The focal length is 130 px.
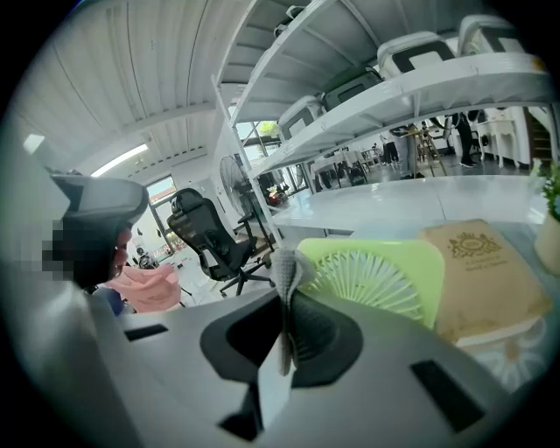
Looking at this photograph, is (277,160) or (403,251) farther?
(277,160)

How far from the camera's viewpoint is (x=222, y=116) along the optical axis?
2.077 m

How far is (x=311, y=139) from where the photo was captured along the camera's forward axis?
0.454 metres

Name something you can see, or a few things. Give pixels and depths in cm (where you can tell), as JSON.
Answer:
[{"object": "fan", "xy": [372, 278], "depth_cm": 8.5}, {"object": "brown box", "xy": [486, 271]}, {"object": "cloth", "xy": [284, 268], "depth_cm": 9.6}]

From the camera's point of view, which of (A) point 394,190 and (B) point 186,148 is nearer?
(A) point 394,190

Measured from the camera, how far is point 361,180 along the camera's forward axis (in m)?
2.749

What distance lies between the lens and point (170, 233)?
3.079 m

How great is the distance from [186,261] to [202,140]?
3360 millimetres

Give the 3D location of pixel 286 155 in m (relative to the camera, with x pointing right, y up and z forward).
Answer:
(0.008, 0.320, 0.583)

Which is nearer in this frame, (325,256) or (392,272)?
(392,272)

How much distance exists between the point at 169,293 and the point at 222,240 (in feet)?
3.112

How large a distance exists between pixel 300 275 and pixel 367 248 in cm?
5.6

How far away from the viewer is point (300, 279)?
3.77 inches

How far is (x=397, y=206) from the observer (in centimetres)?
42.2

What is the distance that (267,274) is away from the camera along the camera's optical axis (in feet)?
5.047

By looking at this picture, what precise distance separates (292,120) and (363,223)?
0.656 meters

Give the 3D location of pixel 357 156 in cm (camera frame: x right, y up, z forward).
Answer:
(132.5, 122.2, 208.2)

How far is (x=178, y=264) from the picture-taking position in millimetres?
2910
